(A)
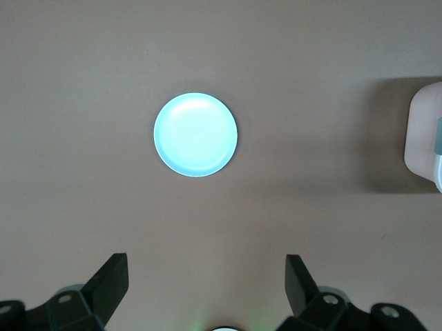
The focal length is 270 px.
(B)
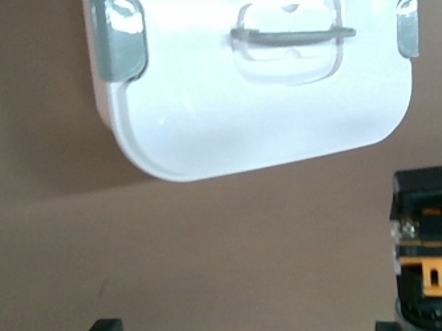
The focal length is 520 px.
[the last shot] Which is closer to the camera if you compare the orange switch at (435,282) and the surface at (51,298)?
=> orange switch at (435,282)
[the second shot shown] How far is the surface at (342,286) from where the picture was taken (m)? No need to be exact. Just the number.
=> 0.74
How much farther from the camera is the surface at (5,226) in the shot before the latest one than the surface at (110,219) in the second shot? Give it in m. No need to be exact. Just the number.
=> 0.12
